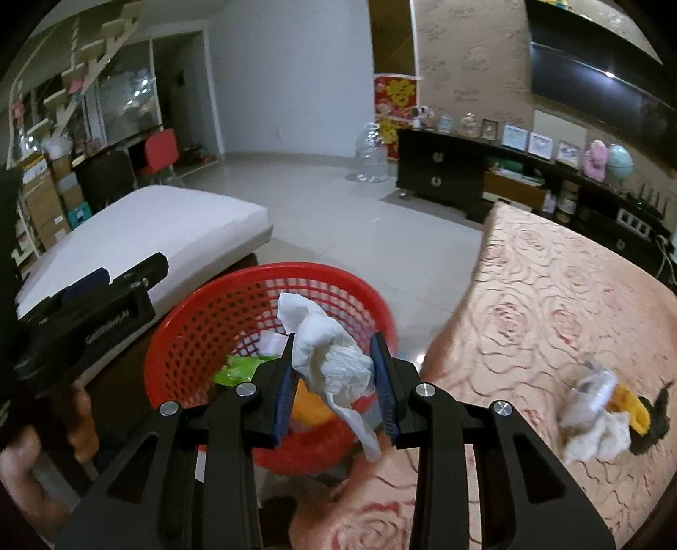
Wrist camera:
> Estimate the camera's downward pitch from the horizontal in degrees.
40 deg
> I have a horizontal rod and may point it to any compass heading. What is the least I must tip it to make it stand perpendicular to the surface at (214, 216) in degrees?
83 deg
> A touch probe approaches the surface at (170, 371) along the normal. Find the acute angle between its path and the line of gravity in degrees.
80 deg
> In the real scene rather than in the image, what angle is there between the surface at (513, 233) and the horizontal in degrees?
0 deg
